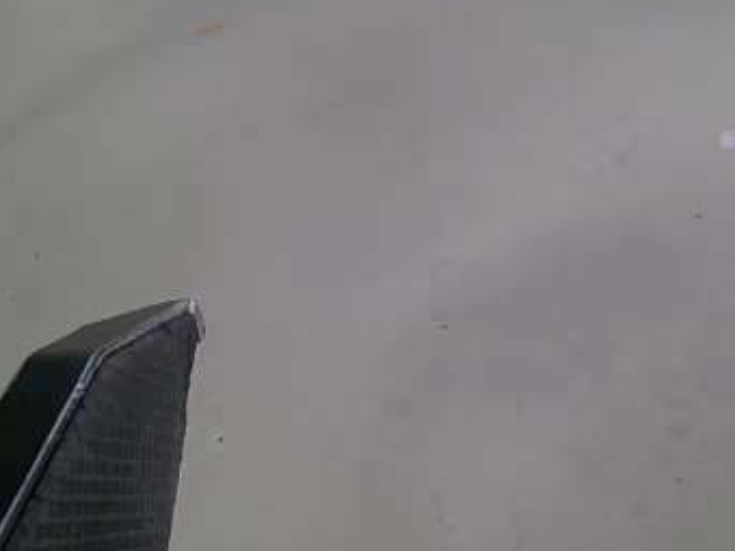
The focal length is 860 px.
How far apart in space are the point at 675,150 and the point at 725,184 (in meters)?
0.015

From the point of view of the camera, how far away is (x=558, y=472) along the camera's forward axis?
157 millimetres

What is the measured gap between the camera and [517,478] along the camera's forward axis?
0.159 metres

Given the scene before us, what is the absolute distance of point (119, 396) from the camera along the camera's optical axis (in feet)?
0.256

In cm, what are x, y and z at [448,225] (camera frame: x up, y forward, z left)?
(1.1, 19.5, -1.9)

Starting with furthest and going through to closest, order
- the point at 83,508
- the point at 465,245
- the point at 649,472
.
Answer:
the point at 465,245 > the point at 649,472 > the point at 83,508

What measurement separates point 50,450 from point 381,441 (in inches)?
4.37

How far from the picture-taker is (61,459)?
0.066 metres

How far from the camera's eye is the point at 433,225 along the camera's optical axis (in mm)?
197

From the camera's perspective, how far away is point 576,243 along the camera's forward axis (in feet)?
0.599

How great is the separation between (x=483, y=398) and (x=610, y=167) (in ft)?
0.204

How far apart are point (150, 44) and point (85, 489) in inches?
8.51

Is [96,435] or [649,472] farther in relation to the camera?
[649,472]

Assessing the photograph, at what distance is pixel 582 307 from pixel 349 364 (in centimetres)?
5.1

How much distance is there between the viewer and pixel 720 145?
0.185 m

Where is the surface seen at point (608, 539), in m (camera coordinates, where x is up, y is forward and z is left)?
(-0.046, 0.145, -0.042)

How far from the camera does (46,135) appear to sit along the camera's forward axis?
25.3 cm

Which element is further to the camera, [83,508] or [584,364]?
[584,364]

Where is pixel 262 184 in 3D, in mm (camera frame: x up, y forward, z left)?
(23, 218, 26)

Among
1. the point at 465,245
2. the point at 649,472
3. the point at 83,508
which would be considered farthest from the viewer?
the point at 465,245

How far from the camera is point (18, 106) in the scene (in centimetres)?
26.4

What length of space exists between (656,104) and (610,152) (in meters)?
0.017

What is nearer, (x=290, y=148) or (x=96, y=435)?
(x=96, y=435)
